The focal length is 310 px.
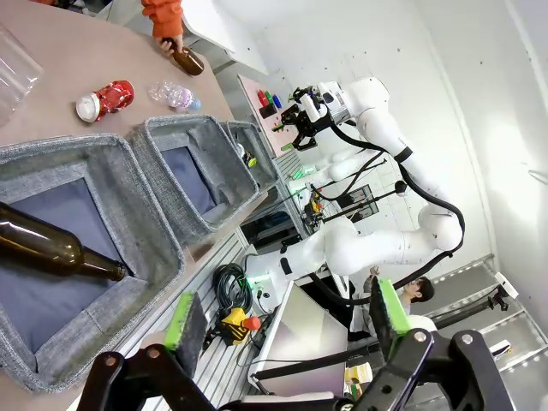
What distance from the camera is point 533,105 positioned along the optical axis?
1554 millimetres

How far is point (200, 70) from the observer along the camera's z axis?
33.98 inches

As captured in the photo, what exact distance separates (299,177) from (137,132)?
5.755 feet

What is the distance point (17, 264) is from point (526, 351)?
3.313 meters

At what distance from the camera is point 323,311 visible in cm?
126.9

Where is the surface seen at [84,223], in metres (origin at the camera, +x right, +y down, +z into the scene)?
(-0.264, 0.019, 0.374)

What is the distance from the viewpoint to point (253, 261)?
1.033m

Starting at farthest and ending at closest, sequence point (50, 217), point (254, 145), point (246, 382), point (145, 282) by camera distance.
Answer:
point (254, 145), point (246, 382), point (145, 282), point (50, 217)

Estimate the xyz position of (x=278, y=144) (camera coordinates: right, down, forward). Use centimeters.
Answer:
(2.8, -45.5, 210.4)

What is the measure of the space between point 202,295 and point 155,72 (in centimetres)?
59.4

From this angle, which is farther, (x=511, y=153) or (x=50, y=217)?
(x=511, y=153)

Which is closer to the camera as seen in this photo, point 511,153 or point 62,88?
point 62,88

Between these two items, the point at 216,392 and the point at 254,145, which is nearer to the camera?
the point at 216,392

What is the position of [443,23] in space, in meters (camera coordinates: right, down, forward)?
(1.634, -1.812, 2.303)

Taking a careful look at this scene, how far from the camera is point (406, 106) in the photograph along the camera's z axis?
3.094 m

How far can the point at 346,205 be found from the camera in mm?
2865

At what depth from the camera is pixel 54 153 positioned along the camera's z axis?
31.1cm

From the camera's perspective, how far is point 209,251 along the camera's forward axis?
638 millimetres

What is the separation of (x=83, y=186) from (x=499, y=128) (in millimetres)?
3028

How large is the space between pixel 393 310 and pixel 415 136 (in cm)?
352.9

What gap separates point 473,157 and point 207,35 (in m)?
3.146

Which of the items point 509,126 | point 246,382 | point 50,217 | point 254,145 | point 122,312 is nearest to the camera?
point 50,217

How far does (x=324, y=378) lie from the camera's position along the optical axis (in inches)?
37.04
